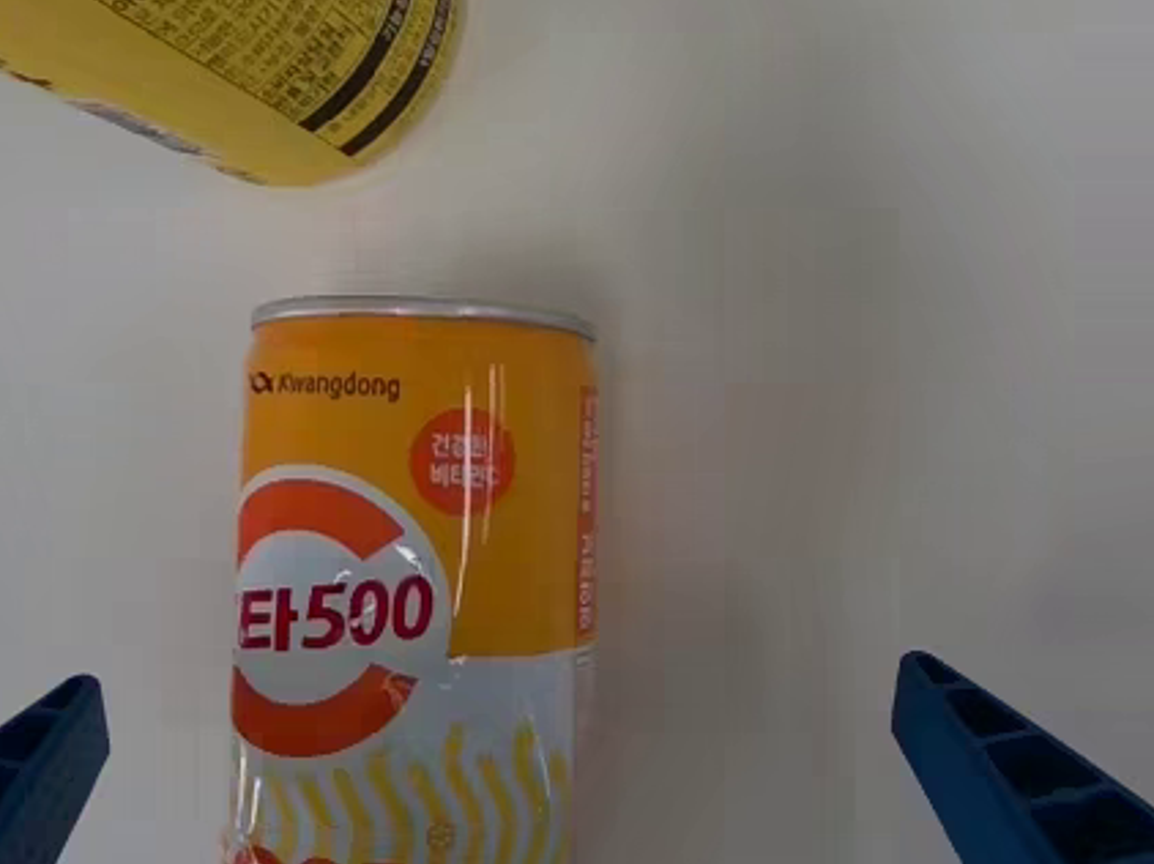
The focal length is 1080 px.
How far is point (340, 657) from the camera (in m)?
0.136
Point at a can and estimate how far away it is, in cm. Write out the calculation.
Position in the image: (414, 766)
Edges: (233, 774), (571, 789)
Apparent size = √((571 - 233)² + (789 - 774)²) = 338 px
Real size ≈ 4.5 cm
Distance from the camera = focal length × real size / apparent size = 1080 × 4.5 / 338 = 14.4 cm
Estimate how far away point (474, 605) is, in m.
0.137
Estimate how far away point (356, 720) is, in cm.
13.4
